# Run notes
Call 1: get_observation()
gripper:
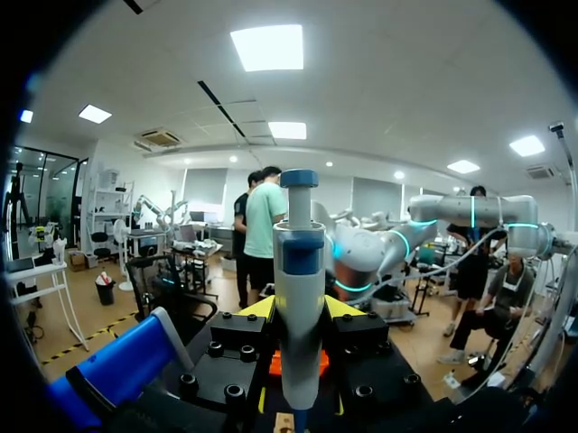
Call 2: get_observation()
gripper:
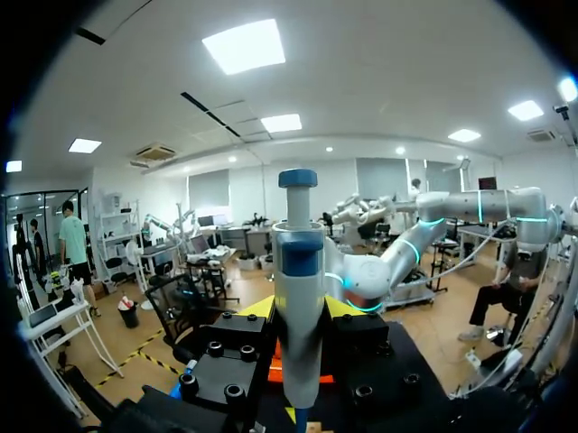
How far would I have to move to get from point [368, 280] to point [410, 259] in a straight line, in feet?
0.7 ft
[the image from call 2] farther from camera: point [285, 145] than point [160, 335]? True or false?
true
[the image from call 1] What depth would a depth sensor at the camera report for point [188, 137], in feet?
10.2 ft
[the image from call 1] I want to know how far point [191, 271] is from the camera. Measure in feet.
7.7 ft
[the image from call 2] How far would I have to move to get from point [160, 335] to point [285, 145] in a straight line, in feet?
12.9 ft
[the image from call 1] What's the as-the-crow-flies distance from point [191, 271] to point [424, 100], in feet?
12.2 ft
